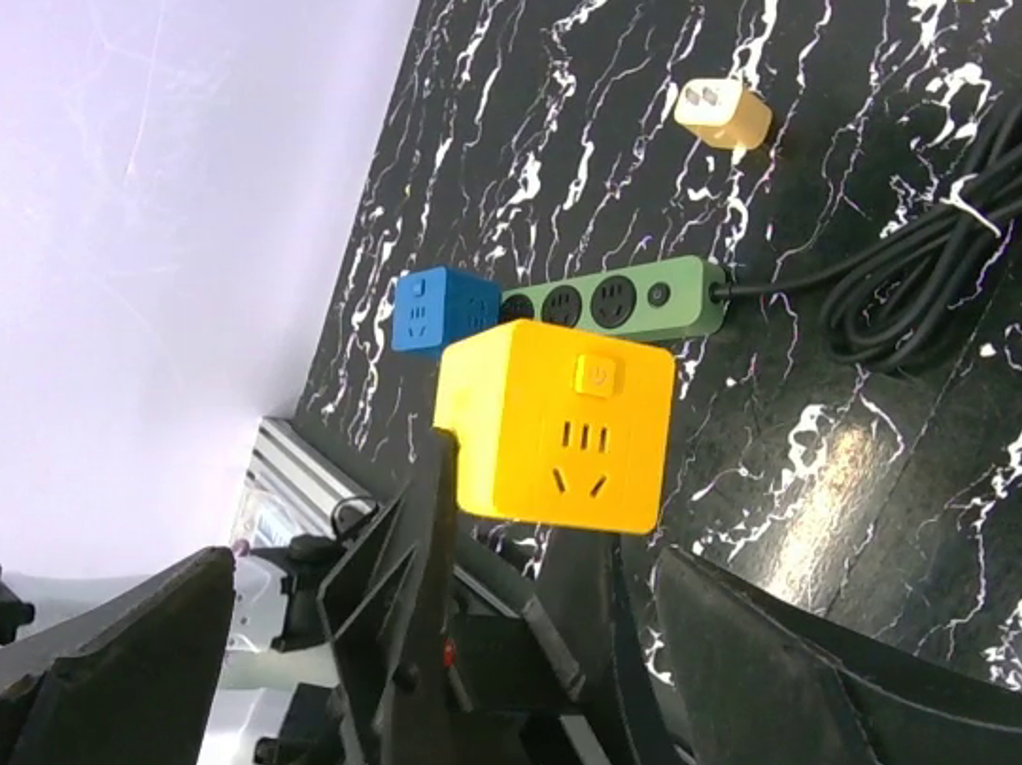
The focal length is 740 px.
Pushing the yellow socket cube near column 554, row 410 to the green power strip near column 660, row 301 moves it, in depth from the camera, farther
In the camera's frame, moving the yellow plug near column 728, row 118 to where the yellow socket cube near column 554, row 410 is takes 0.135 m left, 0.190 m down and 0.220 m back.
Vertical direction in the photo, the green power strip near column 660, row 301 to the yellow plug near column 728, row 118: up.
